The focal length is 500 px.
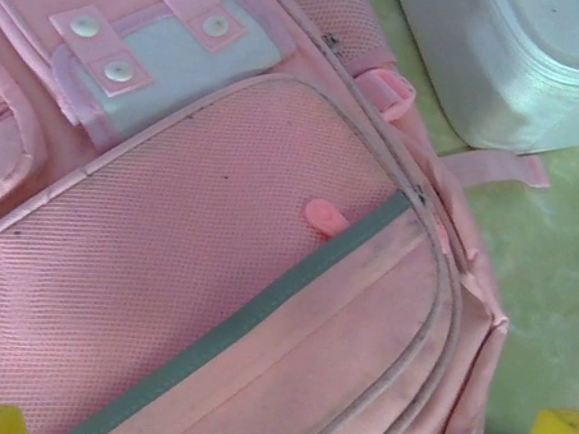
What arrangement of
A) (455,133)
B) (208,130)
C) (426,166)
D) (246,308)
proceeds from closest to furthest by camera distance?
1. (246,308)
2. (208,130)
3. (426,166)
4. (455,133)

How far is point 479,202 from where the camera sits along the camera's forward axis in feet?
1.178

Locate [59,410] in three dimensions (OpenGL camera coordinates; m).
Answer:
(-0.087, -0.073, -0.182)

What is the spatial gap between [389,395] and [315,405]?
3.8 cm

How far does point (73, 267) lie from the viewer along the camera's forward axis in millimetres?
198

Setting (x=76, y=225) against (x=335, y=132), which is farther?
(x=335, y=132)

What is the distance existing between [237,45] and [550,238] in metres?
0.254

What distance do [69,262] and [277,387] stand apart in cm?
9.8

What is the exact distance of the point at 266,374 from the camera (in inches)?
7.87

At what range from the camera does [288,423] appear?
0.652 feet

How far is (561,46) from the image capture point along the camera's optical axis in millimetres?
299

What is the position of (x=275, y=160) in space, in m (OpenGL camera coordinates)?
(-0.007, 0.026, -0.234)

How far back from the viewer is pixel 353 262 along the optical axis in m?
0.216

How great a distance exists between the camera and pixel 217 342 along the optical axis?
19.3cm

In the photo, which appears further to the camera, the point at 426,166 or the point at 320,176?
the point at 426,166

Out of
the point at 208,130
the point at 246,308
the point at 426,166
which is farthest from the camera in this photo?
the point at 426,166

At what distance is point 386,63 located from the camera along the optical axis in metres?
0.316

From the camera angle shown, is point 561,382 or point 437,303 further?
point 561,382

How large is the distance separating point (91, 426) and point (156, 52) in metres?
0.178

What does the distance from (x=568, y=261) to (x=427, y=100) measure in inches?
6.00

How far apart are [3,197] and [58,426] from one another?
0.327 feet

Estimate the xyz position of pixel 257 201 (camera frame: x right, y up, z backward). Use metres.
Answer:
(-0.014, 0.007, -0.225)

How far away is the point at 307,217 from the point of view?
224 mm
